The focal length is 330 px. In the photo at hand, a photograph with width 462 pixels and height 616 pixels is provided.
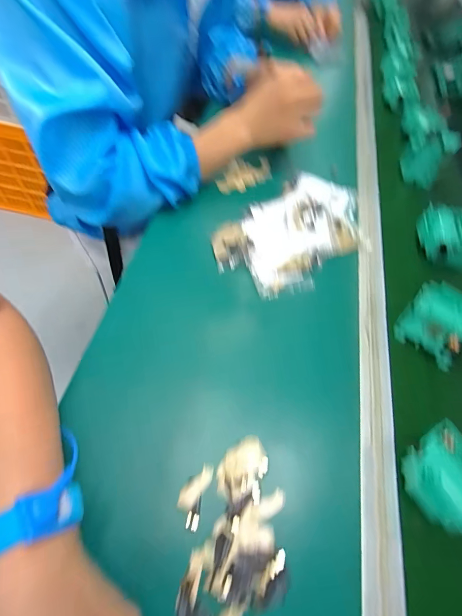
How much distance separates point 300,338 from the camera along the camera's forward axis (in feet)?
2.214

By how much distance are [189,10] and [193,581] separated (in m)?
0.692

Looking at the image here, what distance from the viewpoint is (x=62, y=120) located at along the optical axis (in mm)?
419

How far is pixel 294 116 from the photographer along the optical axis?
0.492 m

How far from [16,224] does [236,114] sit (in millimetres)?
1301

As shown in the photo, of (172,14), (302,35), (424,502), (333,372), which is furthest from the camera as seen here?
(302,35)

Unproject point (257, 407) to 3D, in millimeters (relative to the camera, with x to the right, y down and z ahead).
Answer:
(55, 199, 648)

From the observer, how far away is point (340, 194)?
547mm

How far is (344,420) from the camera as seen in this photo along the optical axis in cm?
60.2

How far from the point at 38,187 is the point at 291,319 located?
1.203m

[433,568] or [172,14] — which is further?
[172,14]

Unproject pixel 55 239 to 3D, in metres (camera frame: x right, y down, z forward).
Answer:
(-0.741, -0.289, 1.472)

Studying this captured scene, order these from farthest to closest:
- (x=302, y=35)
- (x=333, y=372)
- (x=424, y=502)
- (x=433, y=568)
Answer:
(x=302, y=35), (x=333, y=372), (x=433, y=568), (x=424, y=502)

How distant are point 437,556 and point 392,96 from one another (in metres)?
0.853

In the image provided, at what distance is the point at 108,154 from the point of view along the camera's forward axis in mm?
450

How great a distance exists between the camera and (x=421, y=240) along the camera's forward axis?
1.612ft

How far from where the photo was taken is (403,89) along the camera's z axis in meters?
0.732

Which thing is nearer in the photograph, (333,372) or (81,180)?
(81,180)

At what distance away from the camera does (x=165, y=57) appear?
52.9 centimetres

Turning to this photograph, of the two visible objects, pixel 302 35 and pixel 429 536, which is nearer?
pixel 429 536

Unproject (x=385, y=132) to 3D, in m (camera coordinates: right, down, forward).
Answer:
(0.349, -0.391, 0.745)

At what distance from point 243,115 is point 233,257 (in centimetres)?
22.3

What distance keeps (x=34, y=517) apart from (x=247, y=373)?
0.501 meters
